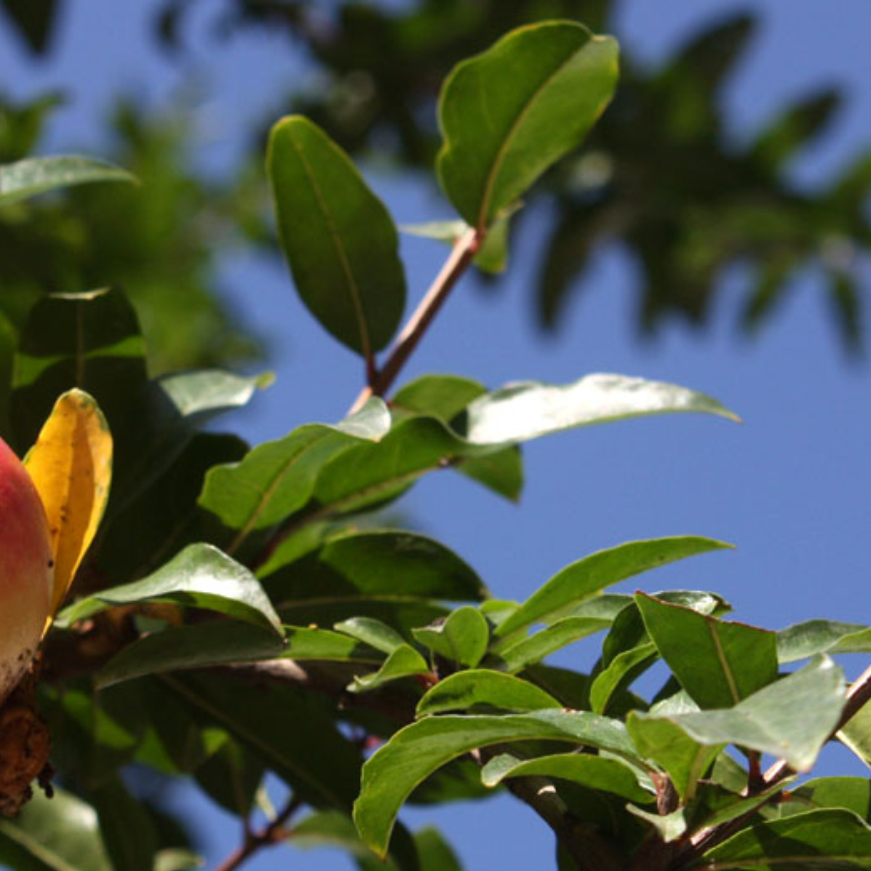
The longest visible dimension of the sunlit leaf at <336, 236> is 0.050 m.
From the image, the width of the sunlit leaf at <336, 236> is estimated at 0.023 m.
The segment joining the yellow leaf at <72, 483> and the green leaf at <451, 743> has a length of 0.088 m.
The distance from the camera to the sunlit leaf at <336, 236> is 0.468 m.
